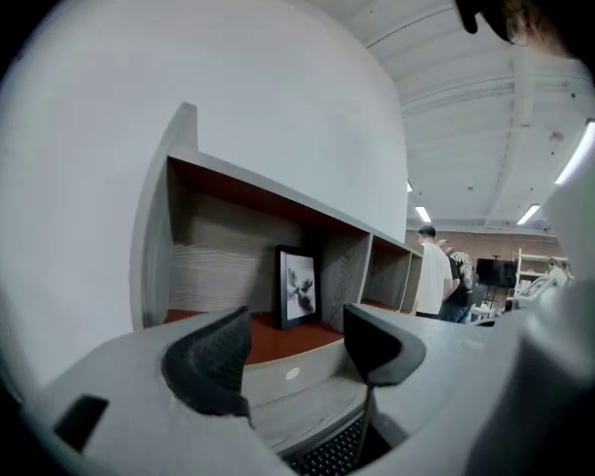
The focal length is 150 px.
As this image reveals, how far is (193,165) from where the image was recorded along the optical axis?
0.354ft

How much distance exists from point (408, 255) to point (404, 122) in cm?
199.3

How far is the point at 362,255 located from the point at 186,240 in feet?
1.004

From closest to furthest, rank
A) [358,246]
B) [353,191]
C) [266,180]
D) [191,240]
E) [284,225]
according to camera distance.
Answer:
1. [266,180]
2. [191,240]
3. [358,246]
4. [284,225]
5. [353,191]

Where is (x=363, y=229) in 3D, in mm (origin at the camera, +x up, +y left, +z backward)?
(15, -116, -245)

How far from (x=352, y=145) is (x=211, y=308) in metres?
0.585

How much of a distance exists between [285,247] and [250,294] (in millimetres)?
117

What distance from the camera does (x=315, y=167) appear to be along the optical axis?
340 mm

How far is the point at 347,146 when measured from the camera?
1.322ft

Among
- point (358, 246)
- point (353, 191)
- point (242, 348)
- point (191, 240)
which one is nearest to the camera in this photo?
point (242, 348)

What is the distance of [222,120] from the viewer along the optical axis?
212 mm

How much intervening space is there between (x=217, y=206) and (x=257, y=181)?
12.8 cm

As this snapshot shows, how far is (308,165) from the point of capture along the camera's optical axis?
0.327m

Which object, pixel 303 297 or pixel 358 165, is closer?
pixel 303 297

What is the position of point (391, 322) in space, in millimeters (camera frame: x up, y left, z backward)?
(-38, -42, -54)

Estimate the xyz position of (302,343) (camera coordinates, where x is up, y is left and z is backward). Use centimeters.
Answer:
(-17.0, -0.7, -20.7)

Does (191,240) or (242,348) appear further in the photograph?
(191,240)

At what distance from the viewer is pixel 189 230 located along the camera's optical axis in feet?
0.679

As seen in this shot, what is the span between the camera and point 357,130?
435 mm

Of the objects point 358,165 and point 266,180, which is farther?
point 358,165

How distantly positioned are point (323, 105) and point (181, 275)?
21.46 inches

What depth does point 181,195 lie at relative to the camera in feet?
0.563

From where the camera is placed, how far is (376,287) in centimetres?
50.0
